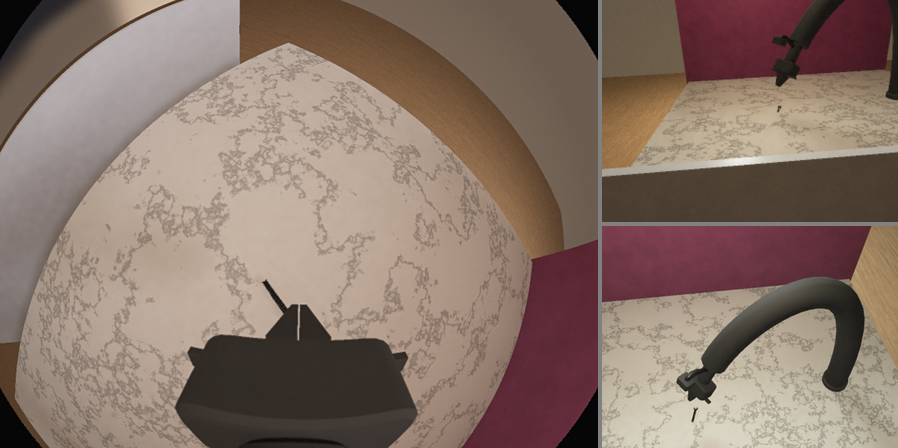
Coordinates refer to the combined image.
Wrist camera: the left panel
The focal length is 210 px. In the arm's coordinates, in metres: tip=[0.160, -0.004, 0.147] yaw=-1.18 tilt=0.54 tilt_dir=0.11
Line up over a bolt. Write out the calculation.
Bolt: at (274, 296)
Going straight down, the gripper lands at: (285, 302)
Offset right in the image ≈ -0.013 m
Offset up in the image ≈ 0.006 m
Image right, in the arm's axes = (cos(yaw), sin(yaw)) = (cos(-1.18), sin(-1.18)) = (0.381, -0.925)
Image up, in the arm's axes = (-sin(yaw), cos(yaw)) = (0.925, 0.381)
Move = offset right * image right + offset up * image up = -0.013 * (0.381, -0.925) + 0.006 * (0.925, 0.381) = (0.001, 0.014) m
Goal = tip + move = (0.160, -0.004) + (0.001, 0.014) = (0.161, 0.010) m
Distance to move = sqrt(0.001^2 + 0.014^2) = 0.014 m
Lined up before moving (within 0.02 m)? 0.014 < 0.02, so yes
